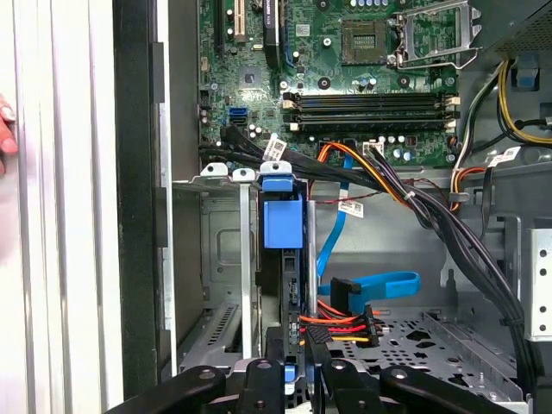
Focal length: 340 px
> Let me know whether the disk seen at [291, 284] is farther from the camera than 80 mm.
yes
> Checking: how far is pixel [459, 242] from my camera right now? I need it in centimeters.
23.3 cm
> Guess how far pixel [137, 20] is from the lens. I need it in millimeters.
174 mm
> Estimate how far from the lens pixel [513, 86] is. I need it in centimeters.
33.0 cm
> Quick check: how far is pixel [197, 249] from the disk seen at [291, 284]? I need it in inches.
5.9 in
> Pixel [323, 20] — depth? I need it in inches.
12.9 in
